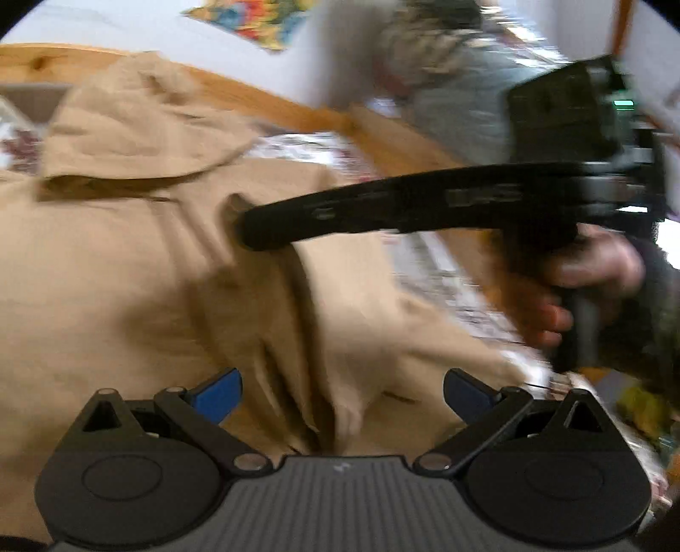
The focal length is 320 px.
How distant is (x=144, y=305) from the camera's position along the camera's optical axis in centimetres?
23.2

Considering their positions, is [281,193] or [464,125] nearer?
[281,193]

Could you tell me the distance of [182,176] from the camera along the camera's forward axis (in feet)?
1.088

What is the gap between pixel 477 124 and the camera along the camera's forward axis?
0.463 meters

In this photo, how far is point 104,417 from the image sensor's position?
70mm

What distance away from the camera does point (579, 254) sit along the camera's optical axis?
0.365ft

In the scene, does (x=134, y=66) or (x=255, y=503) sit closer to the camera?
(x=255, y=503)

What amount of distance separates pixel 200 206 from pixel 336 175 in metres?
0.228

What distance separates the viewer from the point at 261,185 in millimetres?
406

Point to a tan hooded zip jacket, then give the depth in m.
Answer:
(127,276), 0.234 m

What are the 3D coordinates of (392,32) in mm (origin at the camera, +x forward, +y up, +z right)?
(473, 539, 101)

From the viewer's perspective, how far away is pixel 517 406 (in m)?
0.078

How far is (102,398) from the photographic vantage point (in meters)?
0.072

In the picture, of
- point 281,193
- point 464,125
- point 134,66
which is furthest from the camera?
point 464,125

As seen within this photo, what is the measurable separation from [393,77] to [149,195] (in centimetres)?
55.0

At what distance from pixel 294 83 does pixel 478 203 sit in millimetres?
653

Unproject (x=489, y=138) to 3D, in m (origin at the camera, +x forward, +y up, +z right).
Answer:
(0.463, 0.276, 0.257)

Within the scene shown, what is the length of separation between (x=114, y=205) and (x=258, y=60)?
0.418 meters
